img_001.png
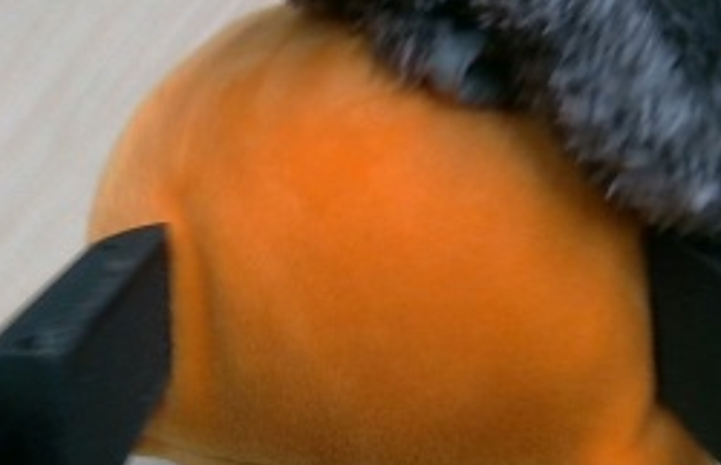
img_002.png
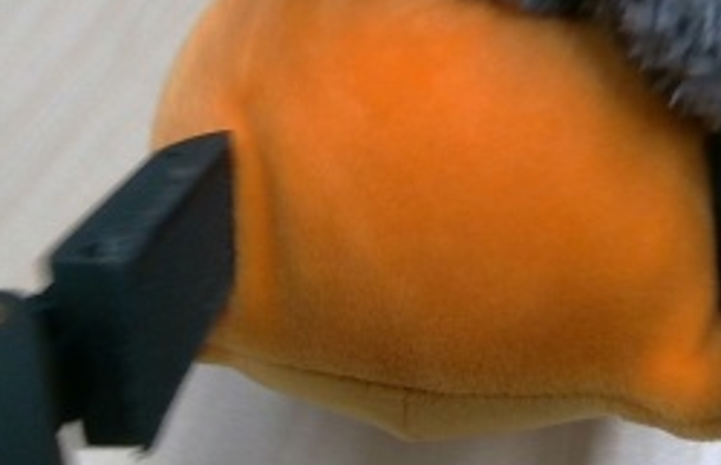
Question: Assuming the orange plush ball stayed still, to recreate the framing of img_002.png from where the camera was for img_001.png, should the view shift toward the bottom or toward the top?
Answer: Toward the bottom

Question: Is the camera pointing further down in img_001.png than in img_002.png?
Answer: No

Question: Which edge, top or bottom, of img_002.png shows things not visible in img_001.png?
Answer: Bottom

